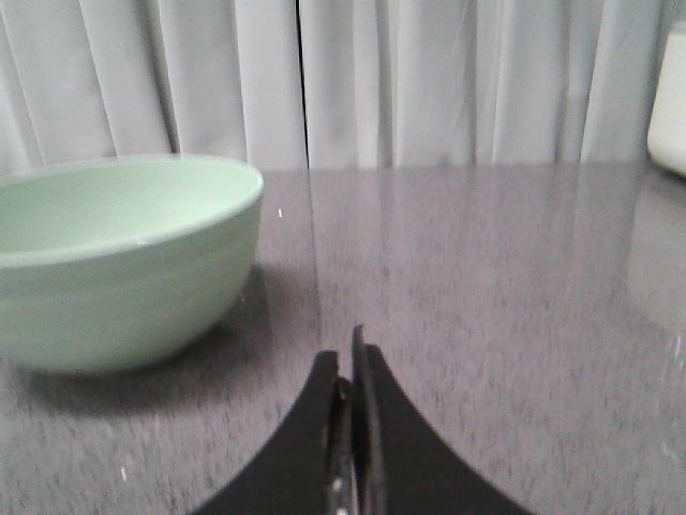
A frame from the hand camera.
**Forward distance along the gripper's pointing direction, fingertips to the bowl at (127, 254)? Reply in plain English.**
Approx. 124 millimeters.

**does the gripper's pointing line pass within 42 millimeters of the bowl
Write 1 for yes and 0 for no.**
0

